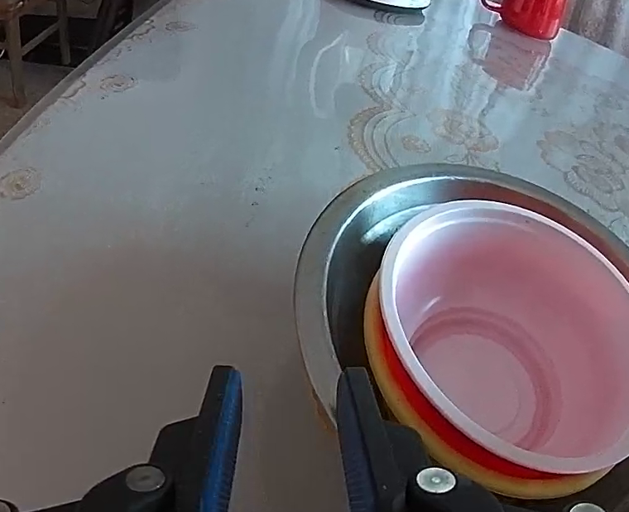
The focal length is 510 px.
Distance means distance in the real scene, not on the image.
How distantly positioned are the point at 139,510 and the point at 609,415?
0.155 meters

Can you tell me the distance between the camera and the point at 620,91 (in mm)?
545

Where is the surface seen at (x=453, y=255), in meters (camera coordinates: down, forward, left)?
(0.000, 0.194, -0.054)

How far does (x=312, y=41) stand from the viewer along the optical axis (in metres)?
0.423

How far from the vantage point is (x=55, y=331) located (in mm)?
181

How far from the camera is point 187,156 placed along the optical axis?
274 mm

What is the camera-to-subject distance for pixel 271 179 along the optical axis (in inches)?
10.70

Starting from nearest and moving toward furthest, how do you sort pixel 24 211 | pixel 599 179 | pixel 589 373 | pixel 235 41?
pixel 589 373 < pixel 24 211 < pixel 599 179 < pixel 235 41

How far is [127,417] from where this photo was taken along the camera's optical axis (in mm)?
165

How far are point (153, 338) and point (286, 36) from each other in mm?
328

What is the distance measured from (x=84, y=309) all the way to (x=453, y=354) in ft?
0.496

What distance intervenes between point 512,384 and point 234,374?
0.131 meters

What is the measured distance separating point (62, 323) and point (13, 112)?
1751 millimetres

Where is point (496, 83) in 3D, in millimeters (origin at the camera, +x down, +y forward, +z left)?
(-164, 448, -177)

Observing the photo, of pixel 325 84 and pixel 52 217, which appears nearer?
pixel 52 217

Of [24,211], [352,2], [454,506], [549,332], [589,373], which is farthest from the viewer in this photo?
[352,2]

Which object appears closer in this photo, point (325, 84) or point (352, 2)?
point (325, 84)

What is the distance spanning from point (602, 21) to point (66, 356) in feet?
6.240

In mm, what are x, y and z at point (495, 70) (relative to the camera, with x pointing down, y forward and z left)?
(-187, 473, -186)

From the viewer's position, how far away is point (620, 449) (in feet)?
0.413

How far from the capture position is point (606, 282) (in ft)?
0.592

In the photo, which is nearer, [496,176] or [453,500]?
[453,500]

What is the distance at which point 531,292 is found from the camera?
7.83 inches
